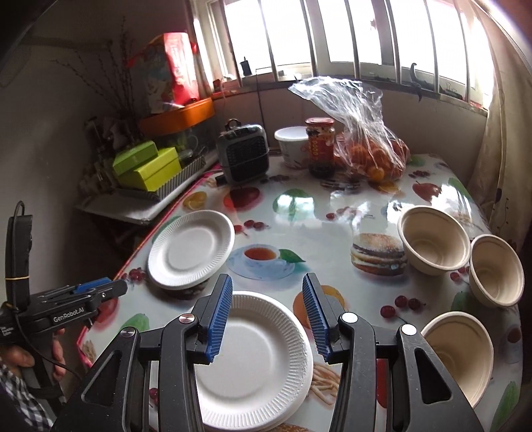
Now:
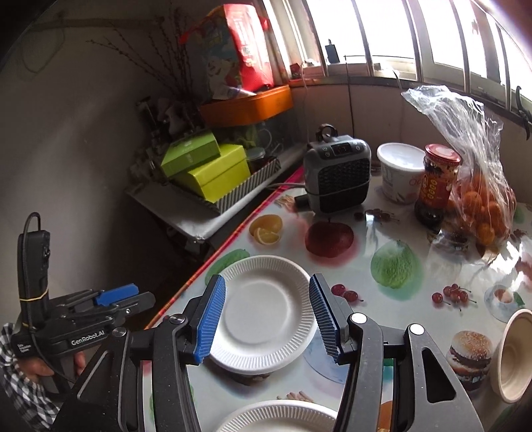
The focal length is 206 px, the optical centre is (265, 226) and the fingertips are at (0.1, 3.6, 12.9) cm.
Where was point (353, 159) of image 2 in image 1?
[250, 137]
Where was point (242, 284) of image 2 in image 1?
[179, 234]
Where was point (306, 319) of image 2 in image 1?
[225, 243]
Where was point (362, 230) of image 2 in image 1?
[266, 188]
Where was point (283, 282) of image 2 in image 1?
[208, 225]
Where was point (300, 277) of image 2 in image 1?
[220, 219]
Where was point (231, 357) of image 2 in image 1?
[174, 280]
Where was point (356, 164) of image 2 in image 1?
[254, 141]
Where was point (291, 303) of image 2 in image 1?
[214, 236]
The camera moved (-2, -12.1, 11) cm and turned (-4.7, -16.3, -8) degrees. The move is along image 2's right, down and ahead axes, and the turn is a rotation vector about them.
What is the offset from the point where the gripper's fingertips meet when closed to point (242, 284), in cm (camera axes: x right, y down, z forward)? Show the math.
In image 1: (179, 234)
Lens distortion: small
Without the rotation = (179, 234) rotated by (4.7, 16.3, 8) degrees = (243, 210)
Disparity in y = 210 − 284 = -74 px
Pixels from centre = 210 − 226 = -16 px
Depth = (focal length × move down − pixels from centre × move ahead) / disparity = (206 × (-12.1) − (-16) × 11) / (-74) = (-2492.6 − (-176)) / (-74) = -2316.6 / (-74) = 31.3 cm
Right of the camera ≈ -3.5 cm
Down from the camera ≈ 9.1 cm
Offset = (right, down, depth) − fingertips = (-3.5, 9.1, 31.3) − (0.1, 3.6, 12.9) = (-3.6, 5.5, 18.4) cm
Between the fingers? no
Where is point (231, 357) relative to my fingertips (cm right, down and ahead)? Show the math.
In image 1: (174, 280)
Lens distortion: too large to triangulate
Estimated depth ≈ 22.1 cm
Right of the camera ≈ -4.3 cm
Down from the camera ≈ 16.5 cm
Offset = (right, down, depth) − fingertips = (-4.3, 16.5, 22.1) − (0.1, 3.6, 12.9) = (-4.4, 12.9, 9.2) cm
Between the fingers? no
